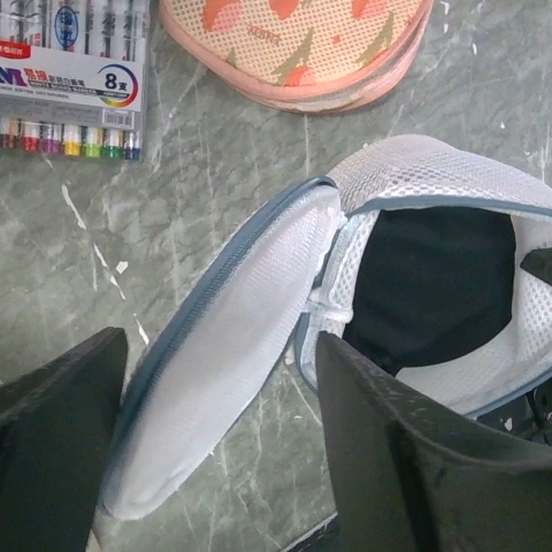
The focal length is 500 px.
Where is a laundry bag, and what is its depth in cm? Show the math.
Position in the image: (312, 56)
Opposite edges: (193, 56), (414, 56)
Size in pixels = 414 − 193 = 221 px
Actual size ≈ 15.4 cm
Distance from the camera = focal length × actual size ÷ size in pixels = 500 × 15.4 ÷ 221 = 34.8 cm
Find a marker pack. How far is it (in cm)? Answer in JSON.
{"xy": [61, 56], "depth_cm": 29.3}
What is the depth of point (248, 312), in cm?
16.2
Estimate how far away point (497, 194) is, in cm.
22.6
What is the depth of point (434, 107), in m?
0.392
